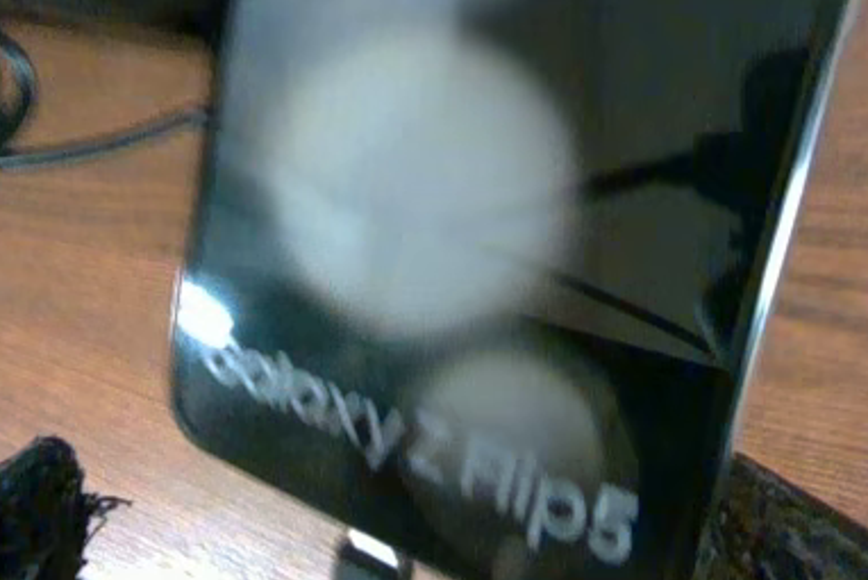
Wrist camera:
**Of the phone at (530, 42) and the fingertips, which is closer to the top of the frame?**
The phone at (530, 42).

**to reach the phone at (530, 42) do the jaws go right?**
Yes.

